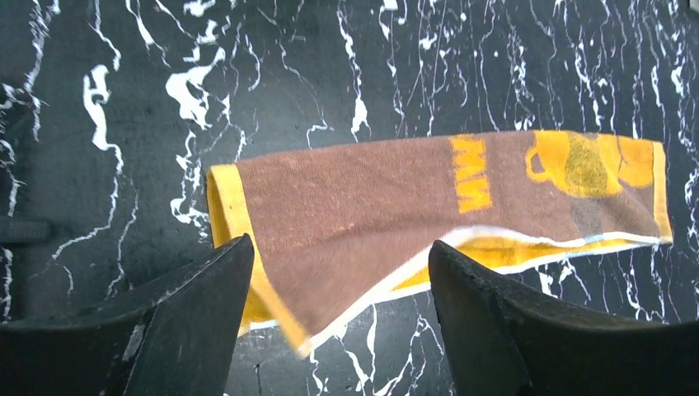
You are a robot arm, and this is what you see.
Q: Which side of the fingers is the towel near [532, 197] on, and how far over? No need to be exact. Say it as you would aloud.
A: Right: one hundred eighty-four millimetres
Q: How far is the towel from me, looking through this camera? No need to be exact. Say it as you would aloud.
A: Three hundred forty-three millimetres
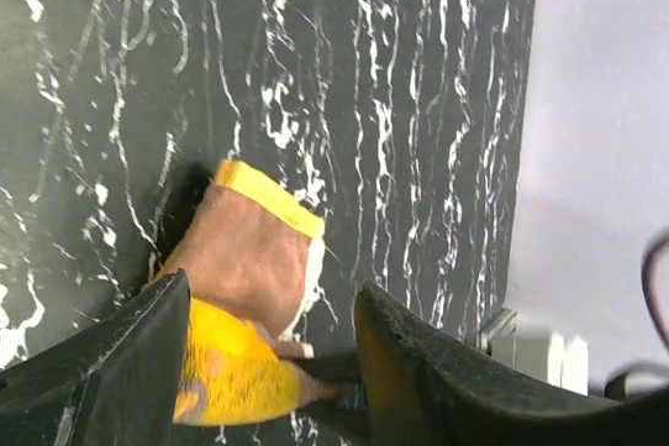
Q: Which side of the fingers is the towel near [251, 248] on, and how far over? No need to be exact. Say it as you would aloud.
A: Left: twelve millimetres
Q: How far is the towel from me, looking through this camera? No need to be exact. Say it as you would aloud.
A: Two hundred eighty-nine millimetres
